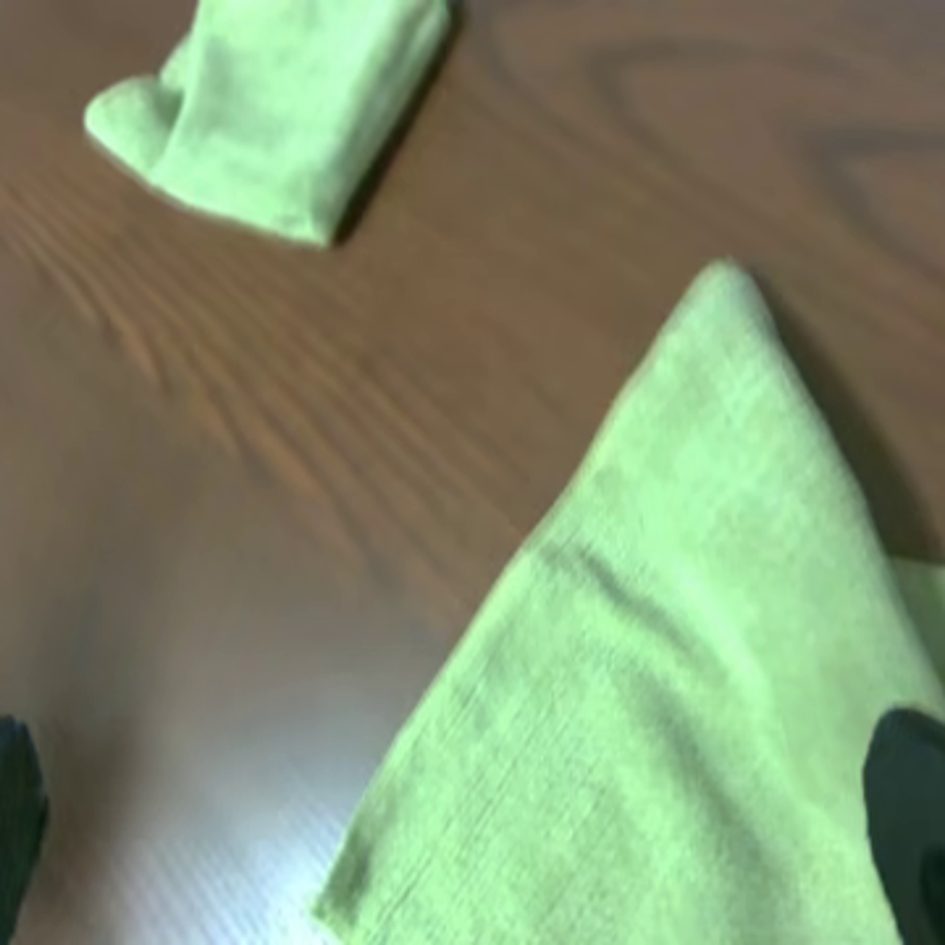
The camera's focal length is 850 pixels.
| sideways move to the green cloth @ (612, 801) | Right: 5.8 centimeters. |
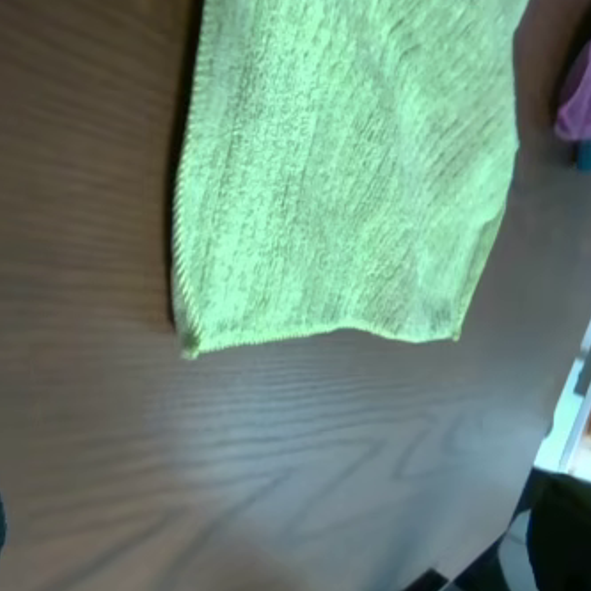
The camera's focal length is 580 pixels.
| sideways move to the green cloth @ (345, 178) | Right: 3.9 centimeters. |
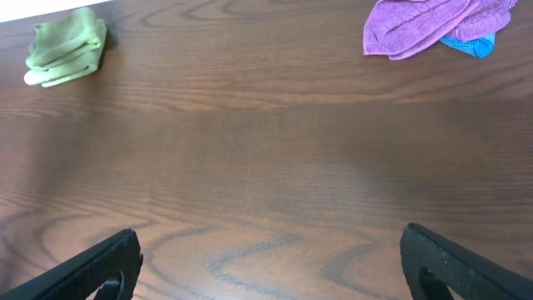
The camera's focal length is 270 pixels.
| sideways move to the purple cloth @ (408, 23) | Right: 19.1 centimeters. |
